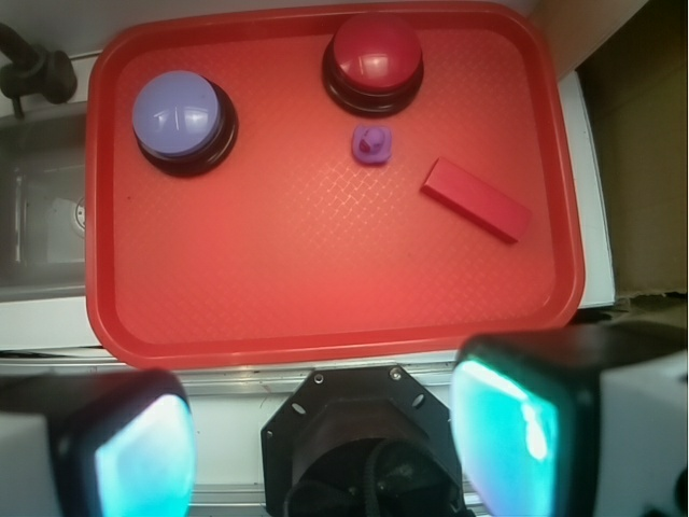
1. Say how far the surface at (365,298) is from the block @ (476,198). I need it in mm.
125 mm
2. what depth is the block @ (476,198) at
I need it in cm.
29.3 cm
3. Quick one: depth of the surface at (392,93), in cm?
28.6 cm
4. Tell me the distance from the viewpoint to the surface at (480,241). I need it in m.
0.303 m
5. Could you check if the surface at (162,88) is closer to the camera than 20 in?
Yes
